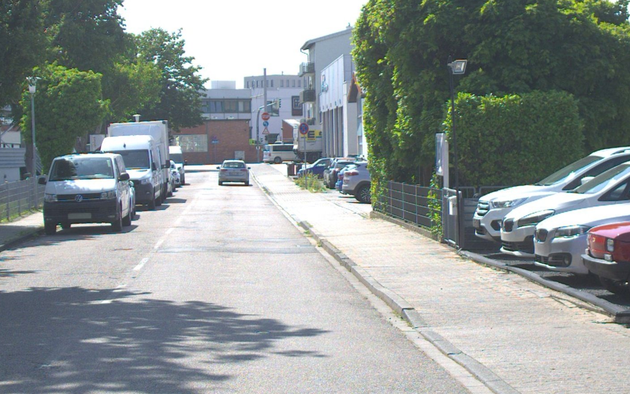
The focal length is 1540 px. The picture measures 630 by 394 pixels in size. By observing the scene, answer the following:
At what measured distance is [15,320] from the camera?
16.5 metres

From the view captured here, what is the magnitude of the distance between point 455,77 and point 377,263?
328 inches

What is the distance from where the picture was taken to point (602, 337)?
47.4 ft

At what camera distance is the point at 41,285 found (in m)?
21.3

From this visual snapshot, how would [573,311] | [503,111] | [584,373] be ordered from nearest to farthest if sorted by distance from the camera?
[584,373] → [573,311] → [503,111]

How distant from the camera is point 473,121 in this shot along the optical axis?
28832 mm

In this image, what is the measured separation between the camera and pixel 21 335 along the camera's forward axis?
14991 millimetres

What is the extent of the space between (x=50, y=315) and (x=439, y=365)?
5.79 meters

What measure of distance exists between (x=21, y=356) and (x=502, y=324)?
17.3 feet

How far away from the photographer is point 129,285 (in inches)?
825

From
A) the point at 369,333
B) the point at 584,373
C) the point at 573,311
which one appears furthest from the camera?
the point at 573,311

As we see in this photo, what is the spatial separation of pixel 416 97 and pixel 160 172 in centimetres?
2009

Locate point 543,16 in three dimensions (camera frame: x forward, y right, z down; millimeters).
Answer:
(30267, 4463, -3499)

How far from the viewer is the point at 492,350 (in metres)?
13.7

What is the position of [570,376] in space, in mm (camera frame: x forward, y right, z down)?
(11632, 1919, 1342)

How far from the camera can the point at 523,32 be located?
30.1 meters

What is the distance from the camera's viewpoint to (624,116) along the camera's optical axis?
30996mm

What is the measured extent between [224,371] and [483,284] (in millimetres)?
8660

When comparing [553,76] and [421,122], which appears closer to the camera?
[553,76]

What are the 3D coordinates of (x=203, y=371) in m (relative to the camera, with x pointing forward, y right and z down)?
(12.16, -0.88, 1.37)

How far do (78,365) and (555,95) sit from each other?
18.2 meters

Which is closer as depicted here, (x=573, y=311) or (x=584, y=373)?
(x=584, y=373)

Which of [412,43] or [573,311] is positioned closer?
[573,311]
